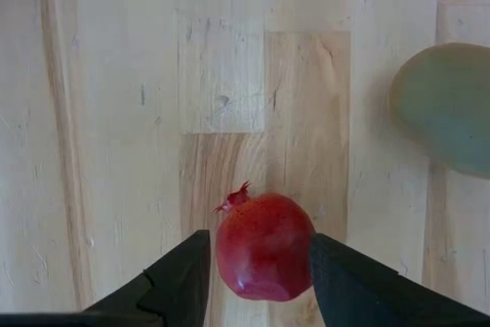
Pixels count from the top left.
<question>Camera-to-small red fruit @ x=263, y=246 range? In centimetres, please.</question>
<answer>13.0 centimetres</answer>
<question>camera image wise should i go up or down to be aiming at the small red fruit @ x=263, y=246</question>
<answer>down</answer>
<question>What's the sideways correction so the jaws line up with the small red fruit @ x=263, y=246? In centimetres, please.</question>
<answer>right 0.3 centimetres</answer>
